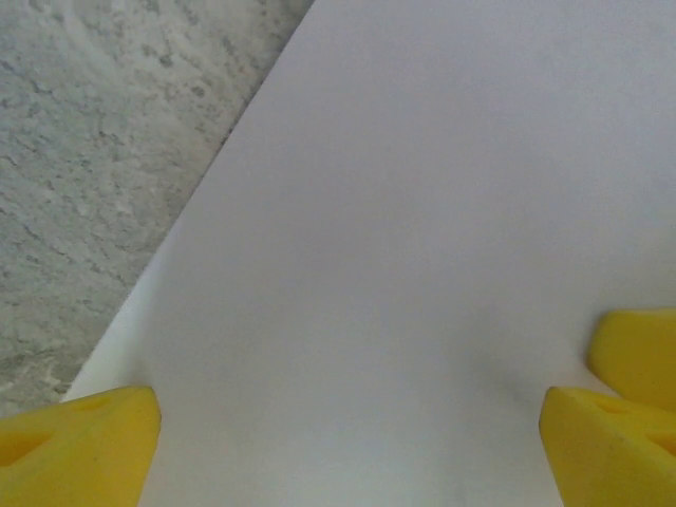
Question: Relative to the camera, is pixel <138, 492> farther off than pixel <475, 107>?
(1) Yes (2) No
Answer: 2

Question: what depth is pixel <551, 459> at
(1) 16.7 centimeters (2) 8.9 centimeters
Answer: 2

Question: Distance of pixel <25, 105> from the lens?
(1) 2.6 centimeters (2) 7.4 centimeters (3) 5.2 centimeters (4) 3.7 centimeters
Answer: 2

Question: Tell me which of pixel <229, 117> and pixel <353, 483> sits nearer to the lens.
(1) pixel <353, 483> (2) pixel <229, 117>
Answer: 2

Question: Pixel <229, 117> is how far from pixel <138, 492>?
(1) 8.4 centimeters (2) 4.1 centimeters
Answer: 1

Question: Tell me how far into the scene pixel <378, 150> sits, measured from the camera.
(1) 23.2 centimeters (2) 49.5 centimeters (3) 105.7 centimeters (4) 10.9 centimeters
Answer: 4

